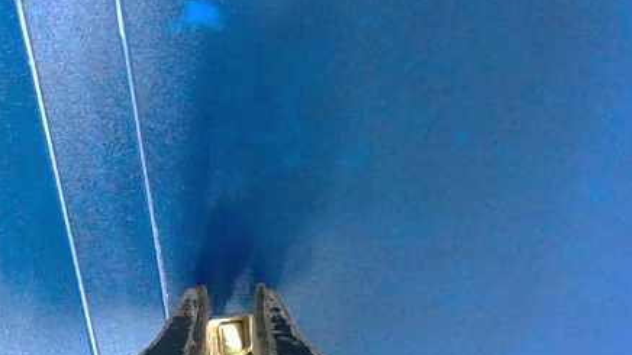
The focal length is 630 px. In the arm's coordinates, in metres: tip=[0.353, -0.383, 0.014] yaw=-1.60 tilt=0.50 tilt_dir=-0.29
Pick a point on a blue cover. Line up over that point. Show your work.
Blue cover: at (480, 129)
Going straight down, the gripper lands at: (231, 301)
Error right in the image: about 0.056 m
Error up in the image: about 0.041 m
Image right, in the arm's axes = (cos(yaw), sin(yaw)) = (cos(-1.60), sin(-1.60)) = (-0.029, -1.000)
Image up, in the arm's axes = (-sin(yaw), cos(yaw)) = (1.000, -0.029)
Move = error right * image right + error up * image up = 0.056 * (-0.029, -1.000) + 0.041 * (1.000, -0.029) = (0.039, -0.057) m
Target = tip + move = (0.353, -0.383) + (0.039, -0.057) = (0.392, -0.440) m
Length of the move = sqrt(0.039^2 + (-0.057)^2) = 0.069 m
Already lined up (within 0.02 m)? 0.069 >= 0.02, so no
